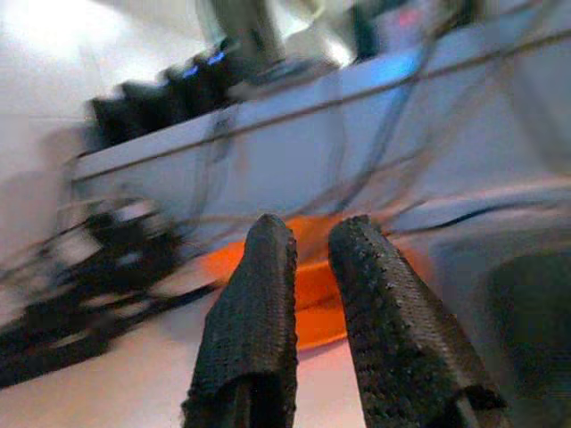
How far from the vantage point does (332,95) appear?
47.3 cm

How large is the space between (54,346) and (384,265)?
39.6 centimetres

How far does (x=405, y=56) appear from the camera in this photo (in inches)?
16.92

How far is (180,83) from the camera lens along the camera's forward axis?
630 mm

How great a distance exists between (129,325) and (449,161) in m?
0.436

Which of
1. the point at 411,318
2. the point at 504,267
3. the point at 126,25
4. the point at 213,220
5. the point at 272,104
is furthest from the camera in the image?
the point at 126,25

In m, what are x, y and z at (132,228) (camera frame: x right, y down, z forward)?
(-0.231, 0.030, 0.548)

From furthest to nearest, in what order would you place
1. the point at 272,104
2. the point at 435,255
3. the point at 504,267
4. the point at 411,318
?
the point at 272,104 > the point at 435,255 > the point at 504,267 > the point at 411,318

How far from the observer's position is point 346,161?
484 millimetres

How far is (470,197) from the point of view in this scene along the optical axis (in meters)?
0.457

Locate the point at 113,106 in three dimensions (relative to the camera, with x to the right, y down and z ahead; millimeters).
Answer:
(-327, -198, 690)

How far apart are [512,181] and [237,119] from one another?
37.5cm

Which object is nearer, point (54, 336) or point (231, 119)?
point (54, 336)

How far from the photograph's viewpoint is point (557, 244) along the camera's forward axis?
0.353 meters

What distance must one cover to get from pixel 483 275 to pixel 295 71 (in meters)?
0.315

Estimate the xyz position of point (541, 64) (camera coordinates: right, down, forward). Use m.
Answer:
(0.285, -0.159, 0.392)

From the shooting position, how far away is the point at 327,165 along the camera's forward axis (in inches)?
19.54

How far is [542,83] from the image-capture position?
0.396 m

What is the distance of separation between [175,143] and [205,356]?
1.825ft

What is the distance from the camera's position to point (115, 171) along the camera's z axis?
0.657m

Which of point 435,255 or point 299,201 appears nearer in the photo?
point 435,255

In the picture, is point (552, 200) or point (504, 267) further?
point (552, 200)

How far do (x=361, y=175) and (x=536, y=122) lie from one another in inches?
8.14
